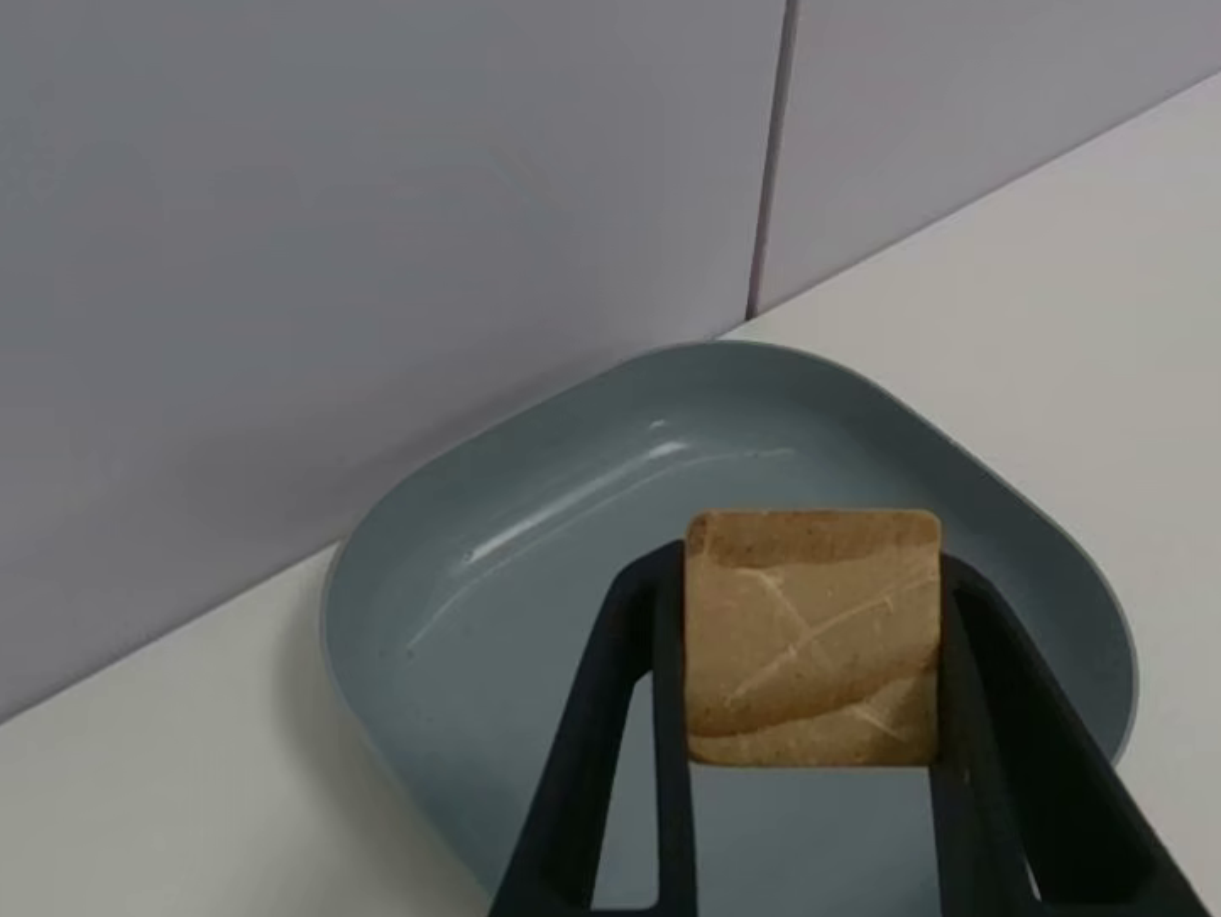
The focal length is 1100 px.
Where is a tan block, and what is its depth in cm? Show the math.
Location: (812, 645)
Edge pixels: (684, 639), (941, 639)
Apparent span = 941 - 684 = 257 px
Physical span ≈ 2.6 cm
Depth = focal length * physical span / apparent span = 1100 * 2.6 / 257 = 11.1 cm
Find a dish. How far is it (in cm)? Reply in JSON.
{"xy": [536, 669], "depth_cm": 22.0}
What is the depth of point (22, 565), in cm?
19.8
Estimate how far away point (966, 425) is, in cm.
27.7
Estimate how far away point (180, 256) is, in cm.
18.3
